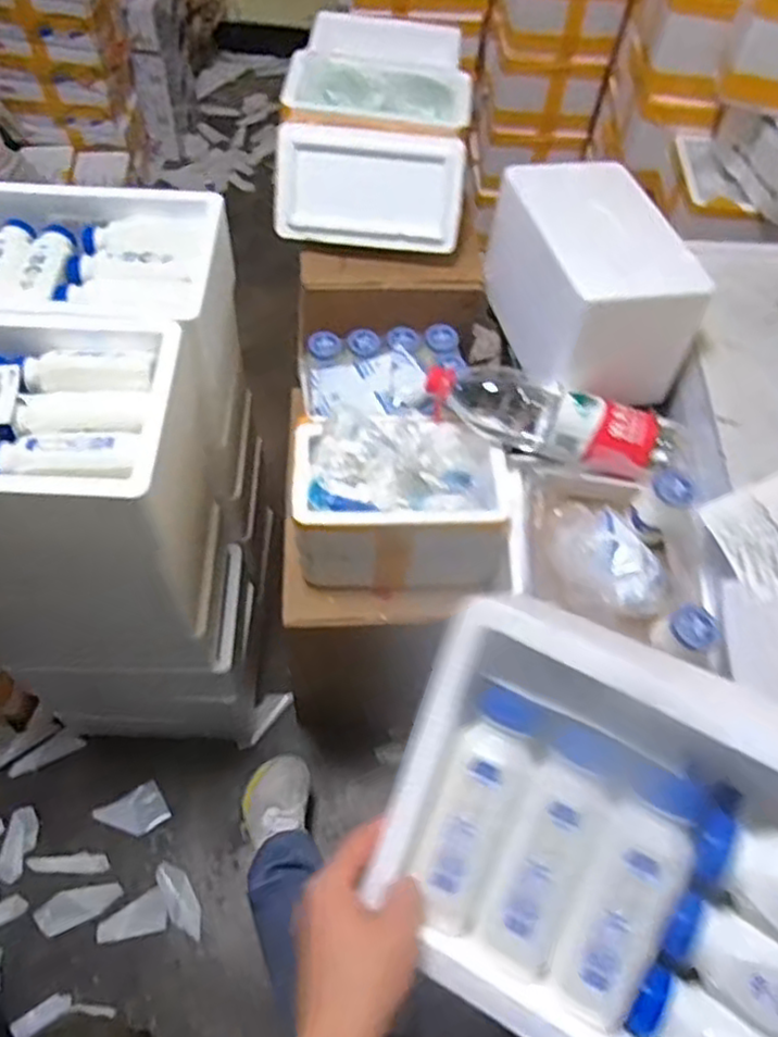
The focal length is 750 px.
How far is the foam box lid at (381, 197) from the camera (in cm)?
104.9
